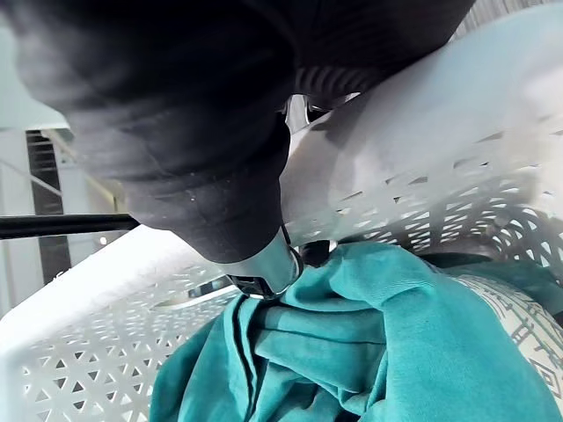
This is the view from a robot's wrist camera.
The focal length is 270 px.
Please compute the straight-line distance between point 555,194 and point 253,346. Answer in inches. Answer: roughly 6.3 inches
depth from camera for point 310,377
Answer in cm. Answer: It's 12.2 centimetres away.
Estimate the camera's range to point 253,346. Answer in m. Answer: That's 0.136 metres.
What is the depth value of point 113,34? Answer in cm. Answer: Approximately 3.7 centimetres.
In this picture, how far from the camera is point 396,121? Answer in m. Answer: 0.078 metres from the camera.
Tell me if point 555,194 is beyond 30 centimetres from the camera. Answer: nope
